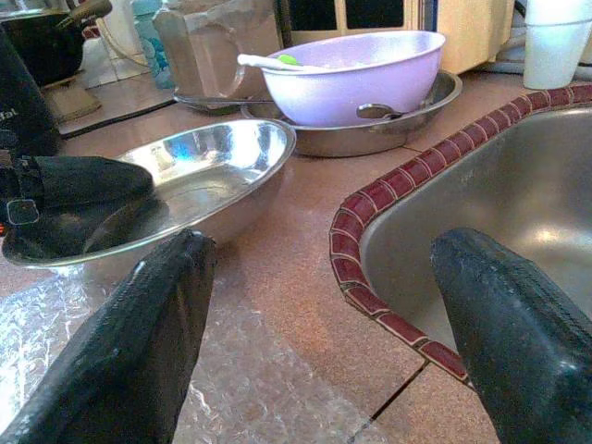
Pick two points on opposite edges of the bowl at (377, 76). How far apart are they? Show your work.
True size ≈ 12.3 cm
Edge pixels: (269, 91), (437, 68)
Apparent size = √((437 − 269)² + (91 − 68)²) = 170 px
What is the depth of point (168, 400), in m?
0.067
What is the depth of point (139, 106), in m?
0.543
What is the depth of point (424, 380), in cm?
12.3
